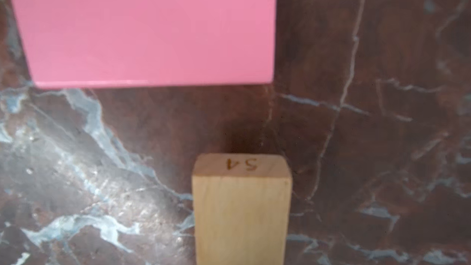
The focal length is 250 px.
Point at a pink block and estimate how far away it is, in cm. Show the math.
Position in the image: (135, 12)
Edge pixels: (15, 15), (275, 9)
Size in pixels = √((275 − 15)² + (15 − 9)²) = 260 px
Physical size ≈ 6.0 cm
Depth = focal length × physical size / size in pixels = 250 × 6.0 / 260 = 5.8 cm
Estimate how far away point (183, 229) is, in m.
0.10
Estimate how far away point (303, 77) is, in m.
0.08
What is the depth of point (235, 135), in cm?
8.4
